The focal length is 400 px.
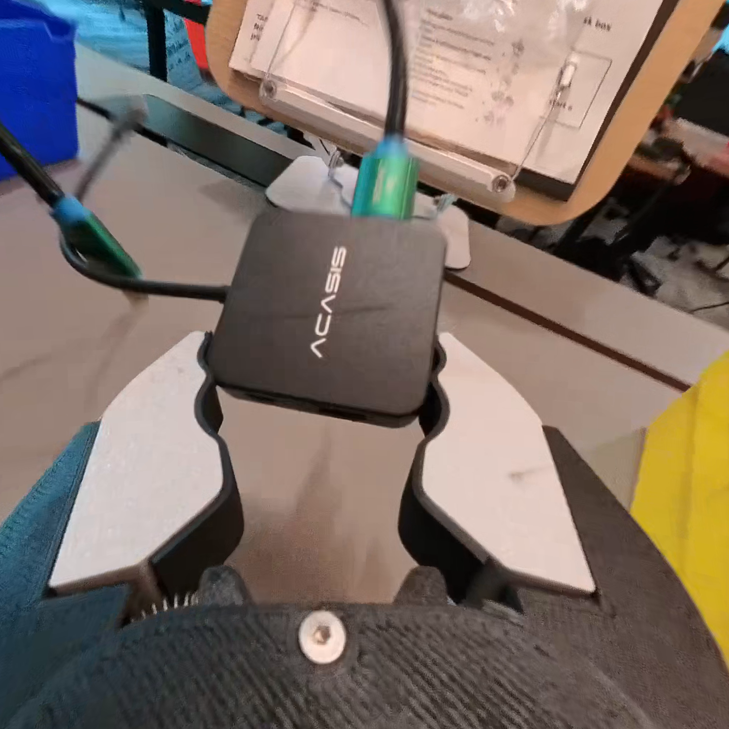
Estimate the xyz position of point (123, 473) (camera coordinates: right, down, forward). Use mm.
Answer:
(-47, 21, 71)

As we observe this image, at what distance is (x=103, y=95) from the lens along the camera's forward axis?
17.89 inches

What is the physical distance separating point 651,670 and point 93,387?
0.767ft

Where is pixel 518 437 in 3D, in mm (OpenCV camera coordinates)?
(32, 16, 90)

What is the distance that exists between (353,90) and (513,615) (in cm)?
34.2

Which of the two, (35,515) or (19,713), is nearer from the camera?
(19,713)

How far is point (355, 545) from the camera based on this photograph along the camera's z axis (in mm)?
191

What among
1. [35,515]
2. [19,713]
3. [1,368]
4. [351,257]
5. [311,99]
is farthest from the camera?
[311,99]

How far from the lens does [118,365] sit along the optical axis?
0.697ft

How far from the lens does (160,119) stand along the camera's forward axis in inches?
17.97

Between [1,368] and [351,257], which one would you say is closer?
[351,257]

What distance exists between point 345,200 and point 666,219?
5.855 ft

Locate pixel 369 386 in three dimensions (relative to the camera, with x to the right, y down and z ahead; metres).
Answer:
(0.000, 0.006, 0.103)

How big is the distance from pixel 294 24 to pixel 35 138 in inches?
9.04

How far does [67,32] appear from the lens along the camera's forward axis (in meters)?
0.287

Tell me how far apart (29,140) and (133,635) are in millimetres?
409

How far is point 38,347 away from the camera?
203 millimetres

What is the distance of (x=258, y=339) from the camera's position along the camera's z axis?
4.19 inches

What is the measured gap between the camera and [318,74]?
296 mm

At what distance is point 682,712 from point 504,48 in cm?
36.6

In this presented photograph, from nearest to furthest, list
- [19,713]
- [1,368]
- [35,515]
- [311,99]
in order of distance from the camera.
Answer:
[19,713], [35,515], [1,368], [311,99]

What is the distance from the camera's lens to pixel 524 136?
304mm
